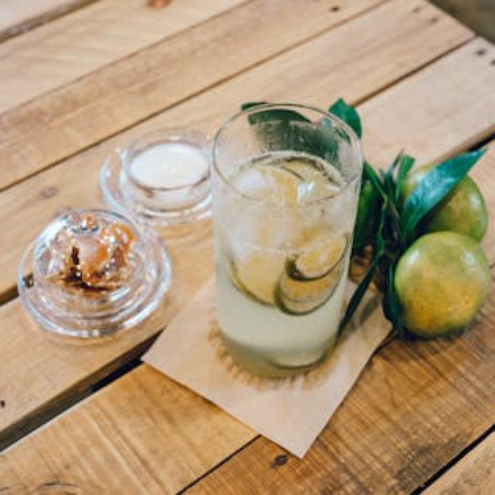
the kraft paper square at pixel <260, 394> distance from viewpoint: 67 cm
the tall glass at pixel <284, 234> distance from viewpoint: 60 cm
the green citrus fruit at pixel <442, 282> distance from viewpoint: 66 cm
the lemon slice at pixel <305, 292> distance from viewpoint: 62 cm
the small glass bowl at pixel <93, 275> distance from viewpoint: 70 cm
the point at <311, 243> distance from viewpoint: 60 cm
